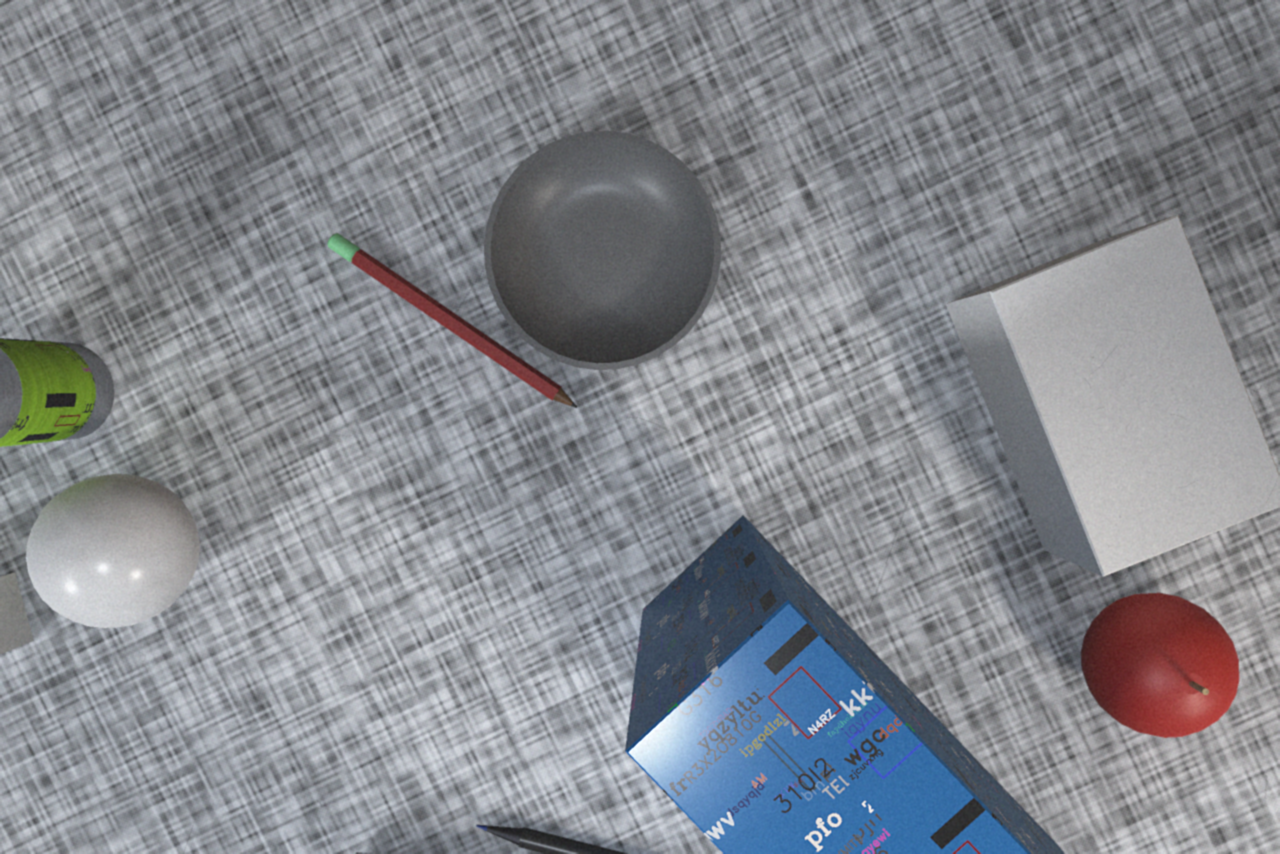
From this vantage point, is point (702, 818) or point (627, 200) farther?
point (627, 200)

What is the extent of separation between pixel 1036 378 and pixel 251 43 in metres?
0.374

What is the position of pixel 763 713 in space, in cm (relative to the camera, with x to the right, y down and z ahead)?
(3.5, 8.1, 27.9)

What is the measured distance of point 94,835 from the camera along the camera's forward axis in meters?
0.472

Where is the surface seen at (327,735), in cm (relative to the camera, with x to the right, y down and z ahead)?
(-14.8, 14.6, 46.6)

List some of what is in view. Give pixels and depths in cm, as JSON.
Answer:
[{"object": "ball", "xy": [113, 550], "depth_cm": 40.1}, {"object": "box", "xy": [1118, 399], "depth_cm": 38.5}]

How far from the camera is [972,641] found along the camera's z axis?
45.4 cm

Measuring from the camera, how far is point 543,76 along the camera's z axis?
1.471 ft

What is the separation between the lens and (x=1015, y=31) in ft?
1.447

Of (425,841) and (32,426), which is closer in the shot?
(32,426)

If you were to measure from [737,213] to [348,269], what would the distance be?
0.181m

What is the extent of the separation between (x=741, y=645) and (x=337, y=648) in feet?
0.838

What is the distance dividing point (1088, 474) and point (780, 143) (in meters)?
0.195

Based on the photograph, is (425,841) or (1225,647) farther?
(425,841)

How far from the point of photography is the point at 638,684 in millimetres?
338

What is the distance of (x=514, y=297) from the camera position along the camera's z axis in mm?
439

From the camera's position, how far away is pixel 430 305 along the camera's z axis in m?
0.447

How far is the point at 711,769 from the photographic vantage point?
11.05 inches
